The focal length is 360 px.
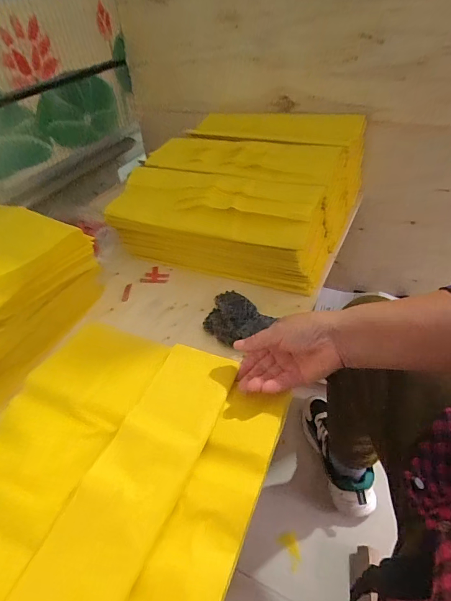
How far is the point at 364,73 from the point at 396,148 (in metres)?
0.17

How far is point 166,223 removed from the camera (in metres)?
0.60

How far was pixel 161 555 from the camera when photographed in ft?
0.97

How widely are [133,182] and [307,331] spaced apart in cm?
46.9

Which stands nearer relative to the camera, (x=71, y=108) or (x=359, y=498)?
(x=359, y=498)

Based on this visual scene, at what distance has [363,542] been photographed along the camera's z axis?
0.69m

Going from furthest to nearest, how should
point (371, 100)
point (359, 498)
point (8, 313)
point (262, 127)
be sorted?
point (262, 127) > point (371, 100) > point (359, 498) > point (8, 313)

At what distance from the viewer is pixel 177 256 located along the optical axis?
0.67 m

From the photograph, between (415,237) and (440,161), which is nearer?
(440,161)

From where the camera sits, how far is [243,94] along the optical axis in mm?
987

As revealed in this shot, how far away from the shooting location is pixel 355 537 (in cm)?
69.9

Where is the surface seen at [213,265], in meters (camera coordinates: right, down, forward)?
(-0.022, -0.063, 0.649)

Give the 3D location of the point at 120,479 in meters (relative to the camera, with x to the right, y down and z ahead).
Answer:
(-0.094, 0.161, 0.327)

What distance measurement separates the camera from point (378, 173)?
82.6cm

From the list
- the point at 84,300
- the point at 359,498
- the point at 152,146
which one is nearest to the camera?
the point at 84,300

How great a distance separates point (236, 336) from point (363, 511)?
492mm

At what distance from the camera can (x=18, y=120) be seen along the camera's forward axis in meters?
0.73

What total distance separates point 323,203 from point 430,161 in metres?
0.33

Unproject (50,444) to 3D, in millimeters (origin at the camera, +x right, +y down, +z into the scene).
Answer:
(-173, 143, 360)

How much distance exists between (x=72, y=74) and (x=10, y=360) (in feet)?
2.14

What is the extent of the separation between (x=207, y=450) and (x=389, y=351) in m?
0.20

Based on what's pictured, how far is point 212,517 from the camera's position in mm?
317

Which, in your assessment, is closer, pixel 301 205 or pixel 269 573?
pixel 301 205
